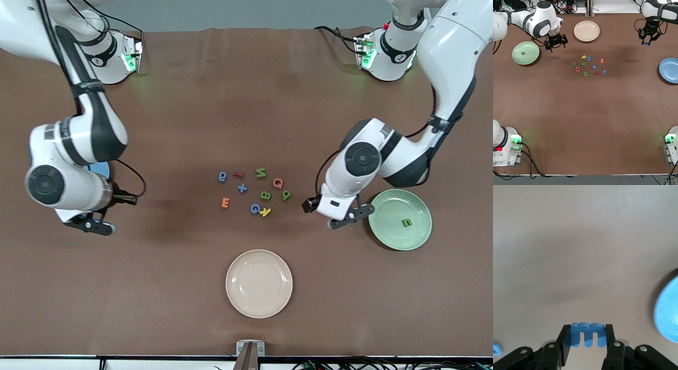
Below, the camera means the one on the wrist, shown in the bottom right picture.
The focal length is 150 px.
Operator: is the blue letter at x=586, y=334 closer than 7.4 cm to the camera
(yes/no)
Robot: No
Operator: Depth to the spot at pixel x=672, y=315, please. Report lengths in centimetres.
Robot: 32.1
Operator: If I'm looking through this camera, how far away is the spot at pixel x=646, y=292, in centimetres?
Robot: 30.8
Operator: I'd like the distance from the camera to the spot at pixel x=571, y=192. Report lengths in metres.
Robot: 0.247
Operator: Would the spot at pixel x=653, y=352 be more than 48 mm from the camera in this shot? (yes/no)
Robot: Yes
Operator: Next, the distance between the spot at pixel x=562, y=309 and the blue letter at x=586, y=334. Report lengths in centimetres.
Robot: 17.3
